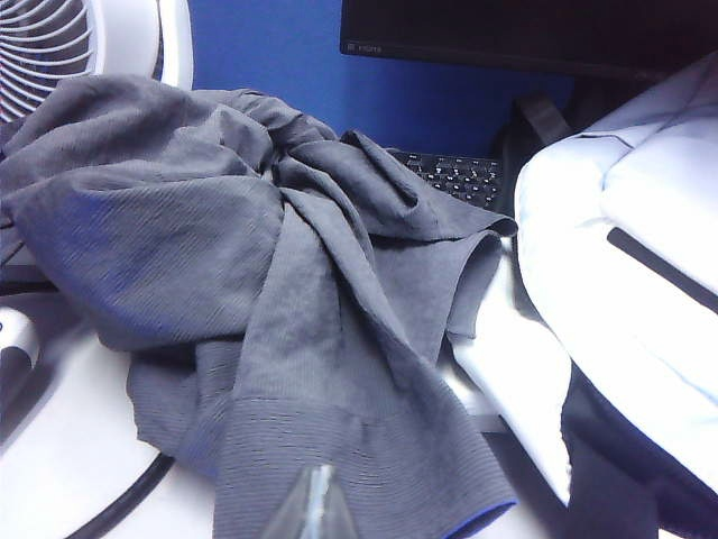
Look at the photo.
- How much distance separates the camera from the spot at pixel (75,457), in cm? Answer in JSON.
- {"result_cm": 27.7}
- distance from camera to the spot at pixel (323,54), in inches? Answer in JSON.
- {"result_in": 23.7}
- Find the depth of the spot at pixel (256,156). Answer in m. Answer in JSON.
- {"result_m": 0.312}
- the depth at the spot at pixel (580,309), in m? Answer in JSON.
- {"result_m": 0.256}
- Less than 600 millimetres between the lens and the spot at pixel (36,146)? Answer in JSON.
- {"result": true}
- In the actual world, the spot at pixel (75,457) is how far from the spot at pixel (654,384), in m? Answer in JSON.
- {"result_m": 0.296}
